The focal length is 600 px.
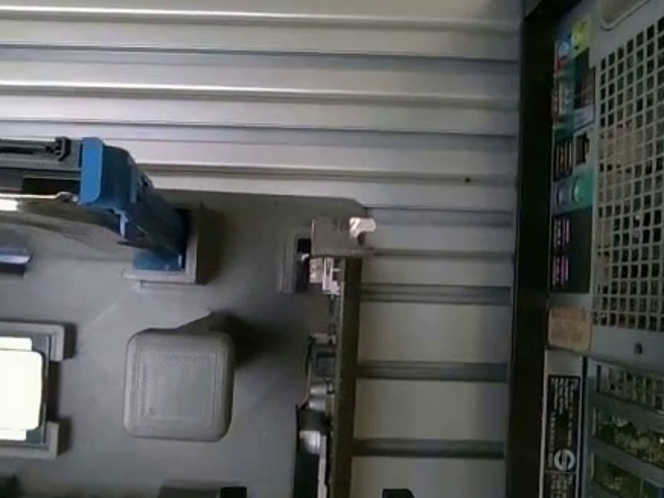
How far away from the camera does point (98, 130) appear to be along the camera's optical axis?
30.4 centimetres

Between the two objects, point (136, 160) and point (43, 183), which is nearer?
point (43, 183)

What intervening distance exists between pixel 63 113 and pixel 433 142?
19.4 cm

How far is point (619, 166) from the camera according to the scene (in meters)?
0.251

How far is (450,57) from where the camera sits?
0.324 meters

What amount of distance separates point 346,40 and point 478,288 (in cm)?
14.6

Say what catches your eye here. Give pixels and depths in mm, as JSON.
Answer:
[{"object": "gpu", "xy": [314, 405], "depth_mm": 230}]

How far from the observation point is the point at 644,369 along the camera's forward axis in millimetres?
224

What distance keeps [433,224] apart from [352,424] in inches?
4.34

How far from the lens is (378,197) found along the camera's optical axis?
0.316 metres

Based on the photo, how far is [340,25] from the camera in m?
0.320

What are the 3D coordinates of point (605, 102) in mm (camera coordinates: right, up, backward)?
(112, 60, -263)

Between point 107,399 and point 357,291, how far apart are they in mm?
137

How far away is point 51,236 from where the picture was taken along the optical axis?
207 mm

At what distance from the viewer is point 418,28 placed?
0.324 metres

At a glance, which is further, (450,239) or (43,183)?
(450,239)

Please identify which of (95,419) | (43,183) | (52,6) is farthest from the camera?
(52,6)

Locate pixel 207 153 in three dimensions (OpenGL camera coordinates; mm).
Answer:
(-65, 50, -309)
